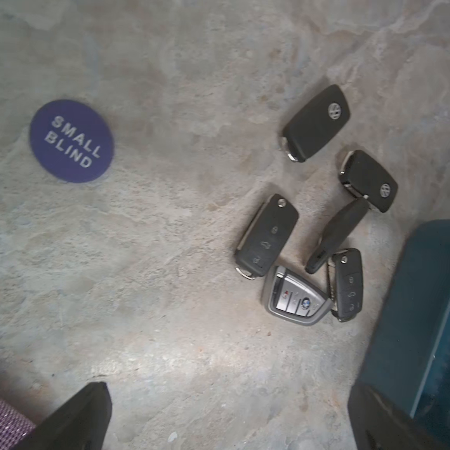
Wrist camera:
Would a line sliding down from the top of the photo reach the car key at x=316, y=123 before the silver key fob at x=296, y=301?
Yes.
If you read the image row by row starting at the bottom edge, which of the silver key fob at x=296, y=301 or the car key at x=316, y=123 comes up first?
The silver key fob.
